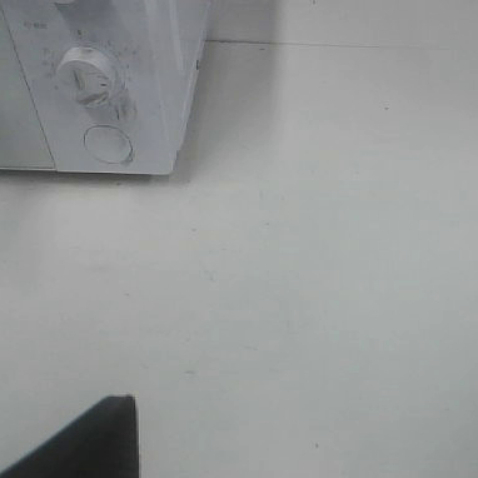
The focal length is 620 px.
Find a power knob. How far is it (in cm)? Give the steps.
Pixel: (86, 71)
Opposite edges: (69, 94), (108, 55)
Apparent size = √((108 − 69)² + (94 − 55)²) = 55 px
True size ≈ 3.8 cm
Depth = focal length × true size / apparent size = 620 × 3.8 / 55 = 42.8 cm
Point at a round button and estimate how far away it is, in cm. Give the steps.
Pixel: (109, 144)
Opposite edges: (85, 144), (130, 144)
Apparent size = 130 − 85 = 45 px
True size ≈ 3.4 cm
Depth = focal length × true size / apparent size = 620 × 3.4 / 45 = 46.8 cm
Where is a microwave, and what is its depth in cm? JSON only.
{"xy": [34, 84], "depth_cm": 44.8}
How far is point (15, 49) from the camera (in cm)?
42.8
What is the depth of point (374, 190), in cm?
53.1
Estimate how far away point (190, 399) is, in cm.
39.5
